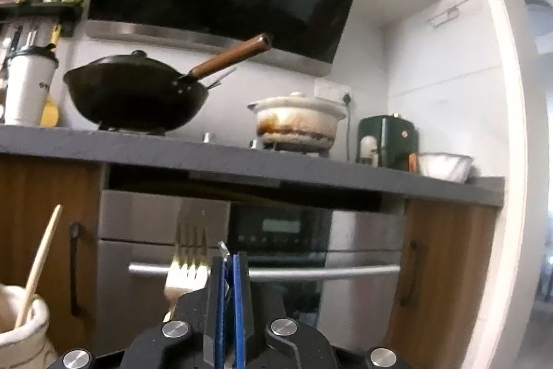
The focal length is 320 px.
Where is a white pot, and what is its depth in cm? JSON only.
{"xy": [303, 121], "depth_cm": 77.3}
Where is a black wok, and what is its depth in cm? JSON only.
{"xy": [139, 93], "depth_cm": 63.1}
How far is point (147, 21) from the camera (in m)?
0.931
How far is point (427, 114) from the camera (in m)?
1.037
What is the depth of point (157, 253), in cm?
47.9
